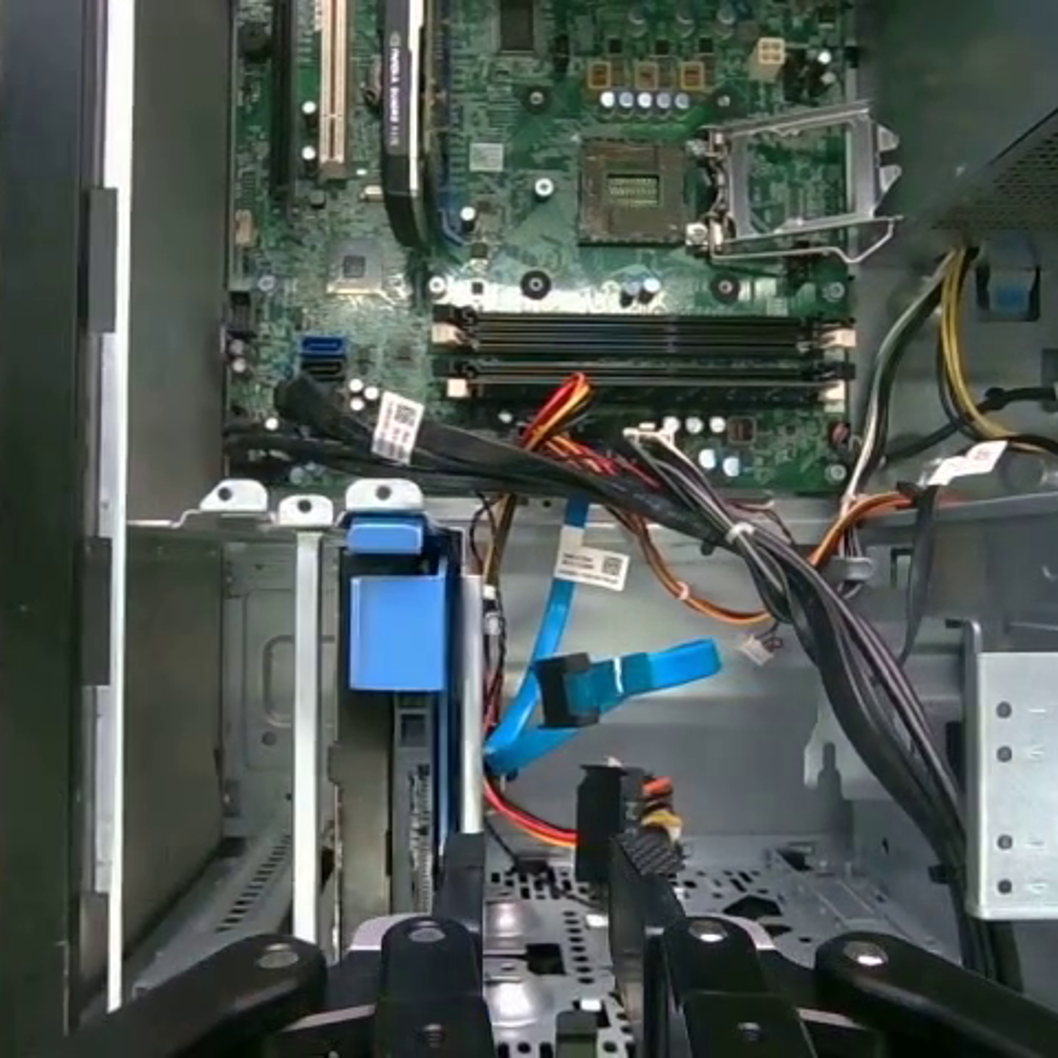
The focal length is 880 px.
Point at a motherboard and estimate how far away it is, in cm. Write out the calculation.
Location: (497, 197)
Edges: (232, 229), (856, 248)
Apparent size = √((856 - 232)² + (248 - 229)²) = 624 px
Physical size ≈ 24.0 cm
Depth = focal length · physical size / apparent size = 880 · 24.0 / 624 = 33.8 cm
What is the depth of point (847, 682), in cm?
24.1
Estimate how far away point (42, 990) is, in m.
0.180
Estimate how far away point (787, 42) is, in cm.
34.9
